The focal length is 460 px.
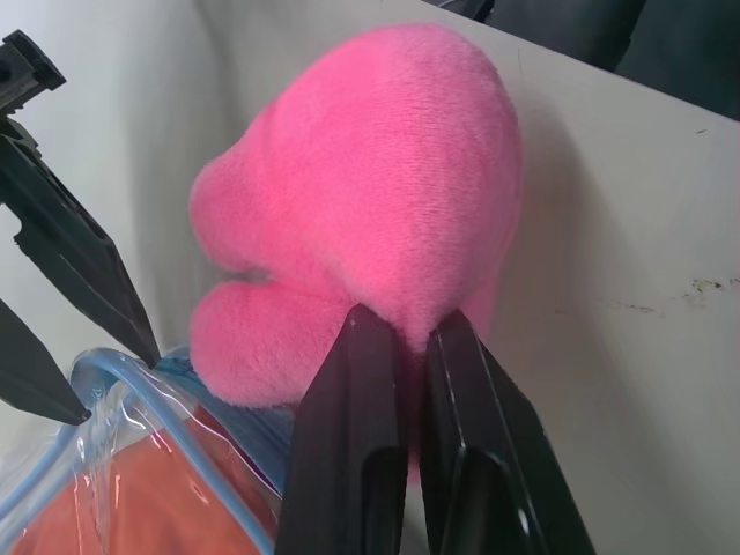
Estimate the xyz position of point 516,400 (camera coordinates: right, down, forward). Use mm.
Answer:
(21, 18, 66)

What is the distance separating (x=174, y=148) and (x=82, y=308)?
0.117 metres

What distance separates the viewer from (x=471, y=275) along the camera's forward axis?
79 mm

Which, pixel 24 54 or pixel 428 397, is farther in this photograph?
pixel 24 54

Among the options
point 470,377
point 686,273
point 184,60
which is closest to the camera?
point 470,377

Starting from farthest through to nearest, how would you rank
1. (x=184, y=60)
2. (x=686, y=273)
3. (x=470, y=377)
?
(x=184, y=60) > (x=686, y=273) > (x=470, y=377)

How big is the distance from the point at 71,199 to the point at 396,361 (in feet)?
0.454

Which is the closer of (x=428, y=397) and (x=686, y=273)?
(x=428, y=397)

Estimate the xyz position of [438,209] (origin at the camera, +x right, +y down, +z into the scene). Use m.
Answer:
(0.012, -0.012, 0.078)

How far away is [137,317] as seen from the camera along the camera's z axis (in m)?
0.153

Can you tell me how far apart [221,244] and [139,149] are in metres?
0.171

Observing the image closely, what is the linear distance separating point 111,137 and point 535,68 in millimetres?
249

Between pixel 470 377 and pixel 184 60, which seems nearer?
pixel 470 377

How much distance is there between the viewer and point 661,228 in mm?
119

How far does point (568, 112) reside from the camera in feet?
0.449

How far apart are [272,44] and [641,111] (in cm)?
15.8

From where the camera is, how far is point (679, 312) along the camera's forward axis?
0.376 ft

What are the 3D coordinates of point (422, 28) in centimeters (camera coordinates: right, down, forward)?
(1.1, -5.2, 9.4)

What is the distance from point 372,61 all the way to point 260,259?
5.3 centimetres

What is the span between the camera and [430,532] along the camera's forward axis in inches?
2.78

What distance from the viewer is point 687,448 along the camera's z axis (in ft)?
0.351

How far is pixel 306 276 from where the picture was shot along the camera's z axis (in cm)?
10.1

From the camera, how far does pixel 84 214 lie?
152 mm
